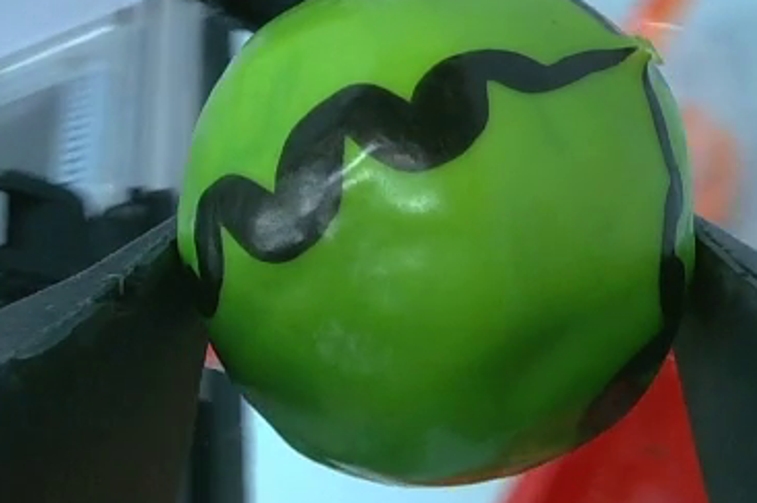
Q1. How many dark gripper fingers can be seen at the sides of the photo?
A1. Two

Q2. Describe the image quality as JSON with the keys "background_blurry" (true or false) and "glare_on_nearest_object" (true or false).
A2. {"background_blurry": true, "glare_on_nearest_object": true}

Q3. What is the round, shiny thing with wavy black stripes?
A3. A green toy watermelon or ball

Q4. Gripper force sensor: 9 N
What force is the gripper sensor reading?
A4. 9 N

